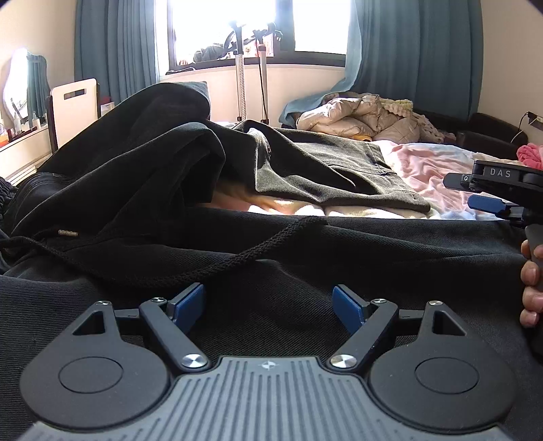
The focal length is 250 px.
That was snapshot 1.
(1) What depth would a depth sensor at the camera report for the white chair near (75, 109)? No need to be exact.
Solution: 84 centimetres
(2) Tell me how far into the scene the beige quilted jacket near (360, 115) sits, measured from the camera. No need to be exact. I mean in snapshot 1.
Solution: 111 centimetres
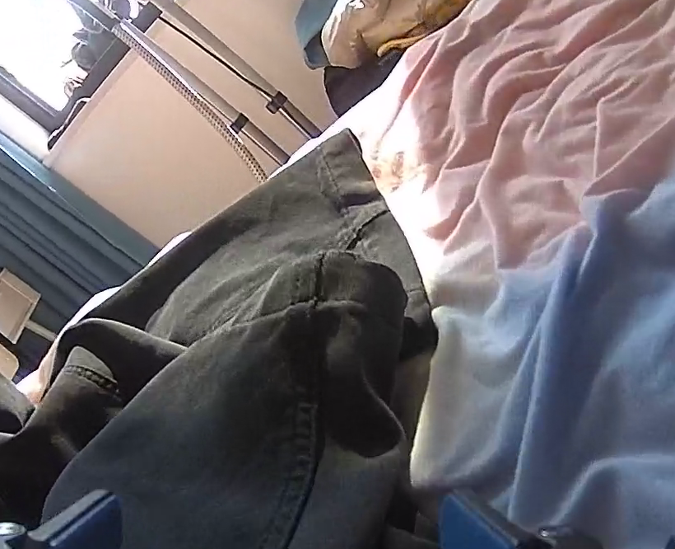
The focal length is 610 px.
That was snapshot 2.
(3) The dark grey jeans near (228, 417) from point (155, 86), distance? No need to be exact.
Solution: 154 centimetres
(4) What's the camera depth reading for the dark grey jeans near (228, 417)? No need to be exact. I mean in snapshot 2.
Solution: 24 centimetres
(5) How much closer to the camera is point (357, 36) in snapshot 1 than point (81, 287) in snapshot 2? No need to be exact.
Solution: 70 centimetres
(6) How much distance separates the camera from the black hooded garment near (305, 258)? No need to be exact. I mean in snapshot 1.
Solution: 19 centimetres
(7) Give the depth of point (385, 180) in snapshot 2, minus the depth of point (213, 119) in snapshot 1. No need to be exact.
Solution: -115 centimetres
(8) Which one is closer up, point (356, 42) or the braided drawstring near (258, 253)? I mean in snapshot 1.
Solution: the braided drawstring near (258, 253)
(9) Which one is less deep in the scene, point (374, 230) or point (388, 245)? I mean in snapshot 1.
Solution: point (388, 245)
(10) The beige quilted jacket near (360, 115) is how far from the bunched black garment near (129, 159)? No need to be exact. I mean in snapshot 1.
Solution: 119 centimetres
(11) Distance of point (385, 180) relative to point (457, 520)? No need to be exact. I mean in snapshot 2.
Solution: 30 centimetres
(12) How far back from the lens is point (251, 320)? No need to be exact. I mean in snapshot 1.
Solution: 15 centimetres
